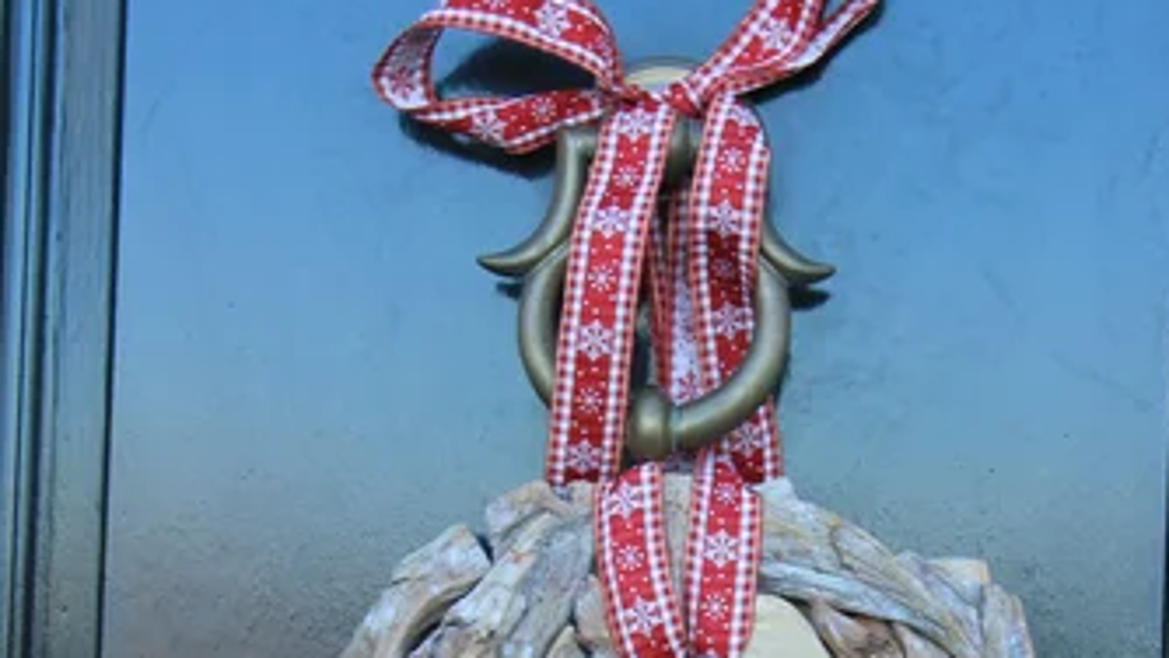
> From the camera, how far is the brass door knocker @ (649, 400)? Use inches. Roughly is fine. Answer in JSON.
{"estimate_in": 43}
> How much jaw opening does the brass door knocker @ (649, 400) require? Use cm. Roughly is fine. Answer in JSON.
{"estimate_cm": 12}
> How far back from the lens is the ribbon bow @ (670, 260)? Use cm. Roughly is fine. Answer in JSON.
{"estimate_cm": 114}
